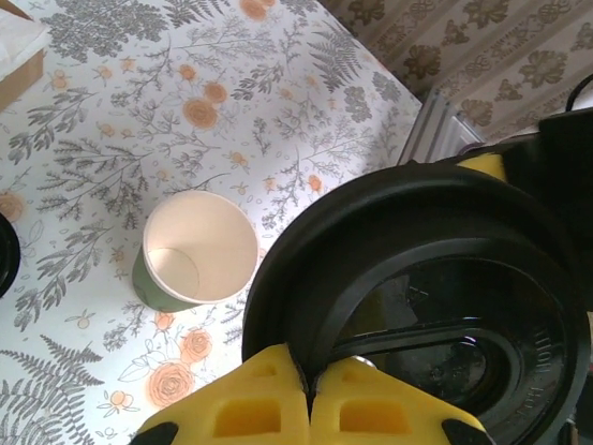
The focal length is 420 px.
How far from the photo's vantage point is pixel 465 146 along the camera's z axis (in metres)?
0.745

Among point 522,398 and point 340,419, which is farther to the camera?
point 522,398

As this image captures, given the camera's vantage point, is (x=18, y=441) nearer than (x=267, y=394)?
No

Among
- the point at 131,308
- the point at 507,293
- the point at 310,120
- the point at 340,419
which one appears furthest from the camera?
the point at 310,120

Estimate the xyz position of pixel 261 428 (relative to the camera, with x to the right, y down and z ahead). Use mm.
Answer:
(-6, 36, 73)

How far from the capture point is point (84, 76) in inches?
16.68

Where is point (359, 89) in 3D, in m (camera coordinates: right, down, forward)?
(0.100, -0.210, 0.657)

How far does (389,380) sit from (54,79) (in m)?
0.449

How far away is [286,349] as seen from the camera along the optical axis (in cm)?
9.2

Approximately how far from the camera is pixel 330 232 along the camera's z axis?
0.291ft

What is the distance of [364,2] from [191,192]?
57.9cm

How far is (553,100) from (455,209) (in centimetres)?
75.8

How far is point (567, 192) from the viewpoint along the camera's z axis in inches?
5.39

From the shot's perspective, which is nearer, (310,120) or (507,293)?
(507,293)

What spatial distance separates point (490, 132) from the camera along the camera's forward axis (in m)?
0.791

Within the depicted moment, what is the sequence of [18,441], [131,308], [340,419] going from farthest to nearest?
[131,308] → [18,441] → [340,419]

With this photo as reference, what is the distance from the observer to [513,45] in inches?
26.22

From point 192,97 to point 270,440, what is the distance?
0.474m

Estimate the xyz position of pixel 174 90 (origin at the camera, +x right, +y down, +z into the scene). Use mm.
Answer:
(-139, -150, 475)

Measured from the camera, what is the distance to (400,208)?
0.090m

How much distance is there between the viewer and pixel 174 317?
15.17 inches

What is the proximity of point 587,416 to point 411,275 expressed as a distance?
0.115 meters

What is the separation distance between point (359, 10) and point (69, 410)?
2.377 ft
